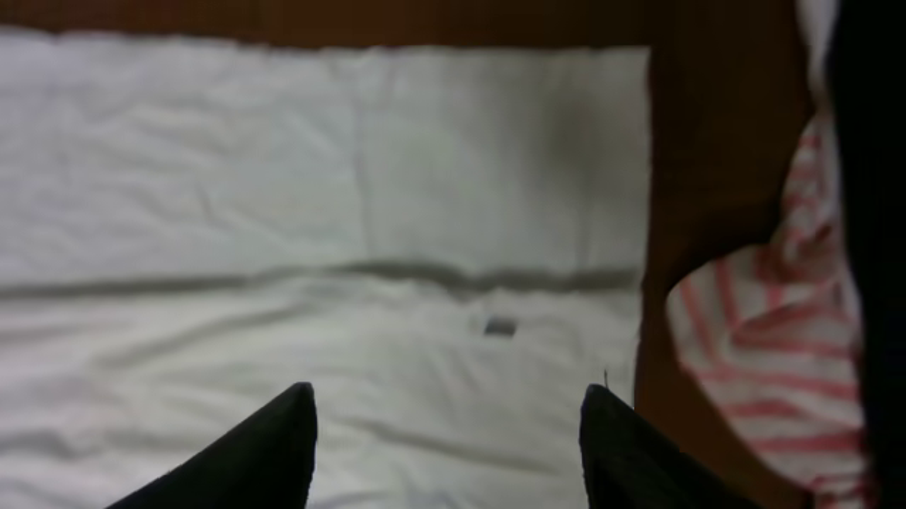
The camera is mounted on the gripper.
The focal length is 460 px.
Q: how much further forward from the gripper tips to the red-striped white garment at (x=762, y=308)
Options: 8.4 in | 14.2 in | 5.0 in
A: 5.0 in
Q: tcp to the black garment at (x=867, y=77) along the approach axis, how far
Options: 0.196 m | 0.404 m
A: 0.196 m
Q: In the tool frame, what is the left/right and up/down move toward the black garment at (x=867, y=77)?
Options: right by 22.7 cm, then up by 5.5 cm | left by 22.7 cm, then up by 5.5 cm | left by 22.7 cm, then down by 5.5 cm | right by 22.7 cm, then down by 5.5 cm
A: right by 22.7 cm, then up by 5.5 cm
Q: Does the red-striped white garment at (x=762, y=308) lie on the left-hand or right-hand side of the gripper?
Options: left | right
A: right
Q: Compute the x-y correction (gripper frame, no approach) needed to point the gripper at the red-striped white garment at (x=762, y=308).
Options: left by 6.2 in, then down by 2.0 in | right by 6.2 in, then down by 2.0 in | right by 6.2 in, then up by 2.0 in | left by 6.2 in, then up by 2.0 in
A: right by 6.2 in, then down by 2.0 in
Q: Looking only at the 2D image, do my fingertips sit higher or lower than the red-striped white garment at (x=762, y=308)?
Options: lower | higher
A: lower
